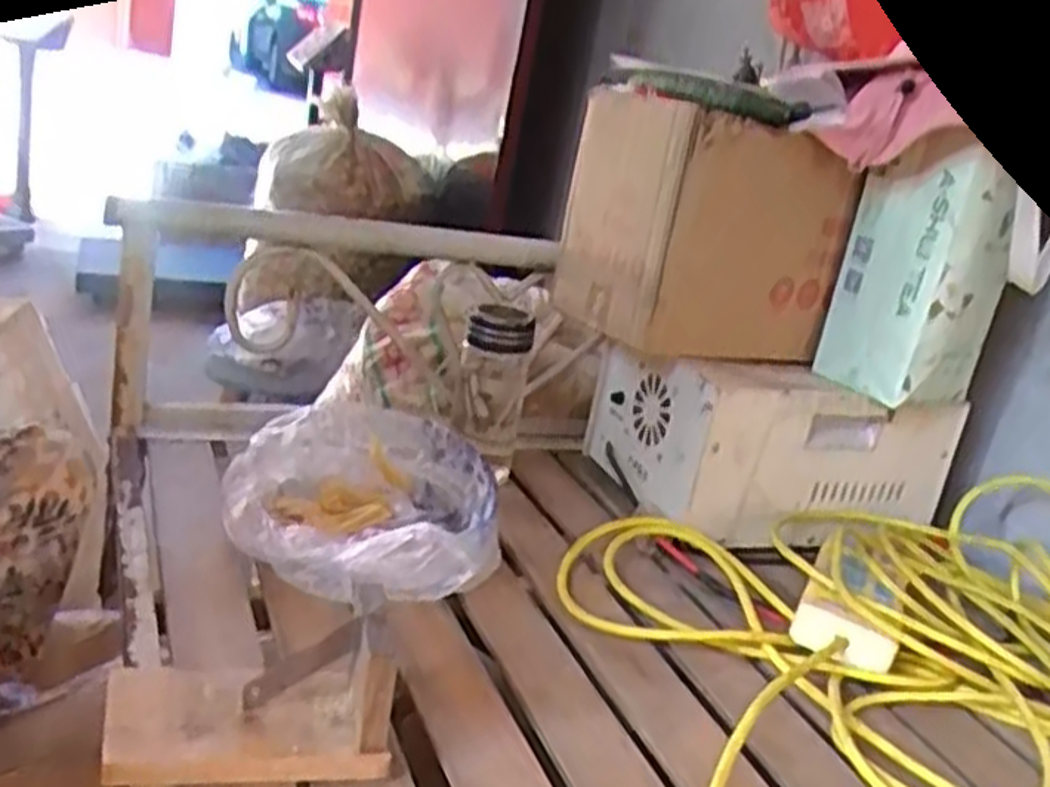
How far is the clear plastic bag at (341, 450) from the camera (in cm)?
89.4
